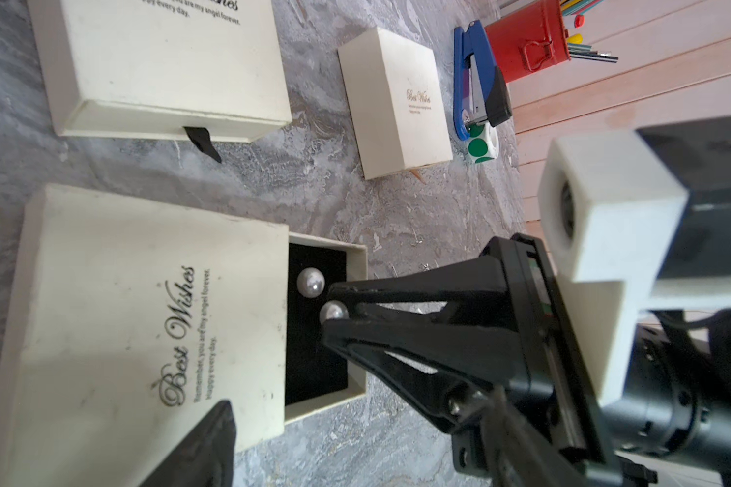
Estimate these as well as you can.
How far ahead of the fingertips, in the direction they point, is the loose earring at pixel 309,282?
0.063 m
How far do I need to slide sideways to line up with the loose earring at pixel 309,282?
0.023 m to the left
Operator check: the held earring at pixel 333,312 left or right of TCP?
left
How much does the wrist need to advance for the fingertips to be even with the held earring at pixel 333,312?
0.055 m
